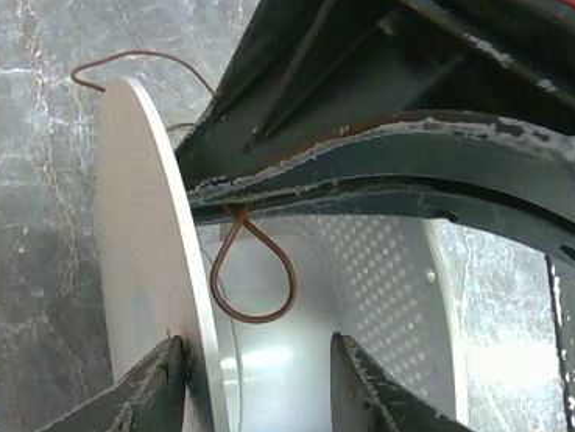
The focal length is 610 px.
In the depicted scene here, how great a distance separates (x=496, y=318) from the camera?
1.319 ft

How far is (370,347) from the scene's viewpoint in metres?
0.191

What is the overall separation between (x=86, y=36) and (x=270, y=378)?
264 millimetres

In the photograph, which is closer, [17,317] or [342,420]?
[342,420]

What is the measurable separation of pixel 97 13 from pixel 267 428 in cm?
28.7

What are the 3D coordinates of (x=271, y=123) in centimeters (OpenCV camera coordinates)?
(-0.4, -2.2, 15.3)

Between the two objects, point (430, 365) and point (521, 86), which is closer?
point (521, 86)

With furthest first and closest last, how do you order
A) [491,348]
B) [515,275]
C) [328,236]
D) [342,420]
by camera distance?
[515,275] → [491,348] → [328,236] → [342,420]

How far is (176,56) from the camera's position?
391 mm

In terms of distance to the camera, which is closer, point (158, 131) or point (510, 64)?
point (510, 64)

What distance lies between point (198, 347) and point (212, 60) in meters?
0.298

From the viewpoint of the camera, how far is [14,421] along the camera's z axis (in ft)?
0.929

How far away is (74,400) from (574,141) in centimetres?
27.4

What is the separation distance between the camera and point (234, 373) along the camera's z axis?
0.199 meters

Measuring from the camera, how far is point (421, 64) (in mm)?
132

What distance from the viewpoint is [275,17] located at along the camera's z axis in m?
0.162

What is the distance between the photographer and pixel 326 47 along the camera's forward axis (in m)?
0.148

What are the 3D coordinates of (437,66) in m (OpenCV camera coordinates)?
(0.030, -0.030, 0.129)

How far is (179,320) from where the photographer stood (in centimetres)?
14.5

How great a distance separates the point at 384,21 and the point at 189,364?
0.090 meters

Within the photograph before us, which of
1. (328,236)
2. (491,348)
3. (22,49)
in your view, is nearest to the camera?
(328,236)

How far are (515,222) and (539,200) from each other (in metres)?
0.019

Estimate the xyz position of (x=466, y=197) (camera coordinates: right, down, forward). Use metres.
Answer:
(0.037, -0.004, 0.128)
